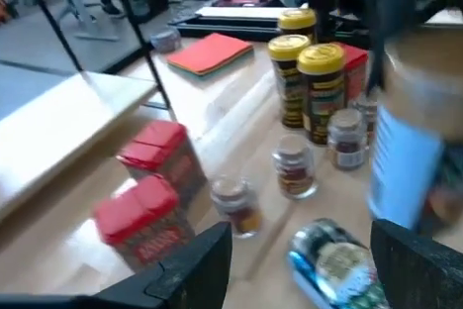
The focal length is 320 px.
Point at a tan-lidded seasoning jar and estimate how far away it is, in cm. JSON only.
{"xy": [293, 158], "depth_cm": 31.1}
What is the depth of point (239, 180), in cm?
29.3
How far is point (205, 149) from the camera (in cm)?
42.9
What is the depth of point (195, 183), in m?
0.364
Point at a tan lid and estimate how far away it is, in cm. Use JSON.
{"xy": [460, 71], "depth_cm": 13.1}
